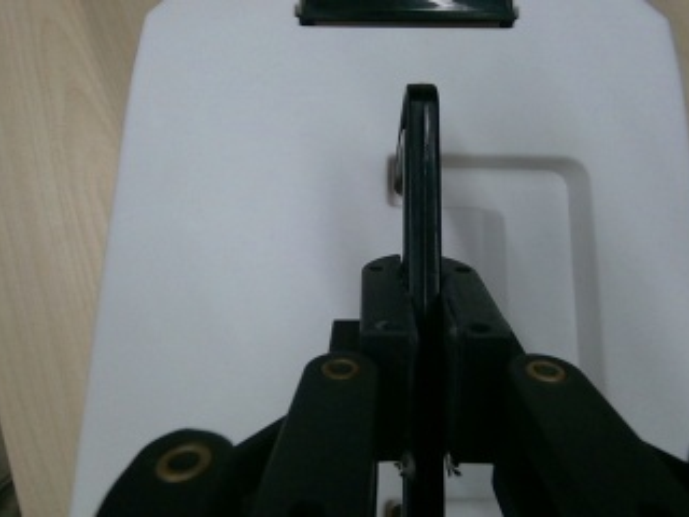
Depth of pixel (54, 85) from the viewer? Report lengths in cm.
about 24.2 cm

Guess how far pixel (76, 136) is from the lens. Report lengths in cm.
about 23.5 cm

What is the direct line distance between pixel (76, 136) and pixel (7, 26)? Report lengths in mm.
about 75 mm

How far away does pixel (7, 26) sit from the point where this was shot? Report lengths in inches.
about 9.8 in

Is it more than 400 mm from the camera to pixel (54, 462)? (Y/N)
N

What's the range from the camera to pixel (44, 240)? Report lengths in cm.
about 22.4 cm

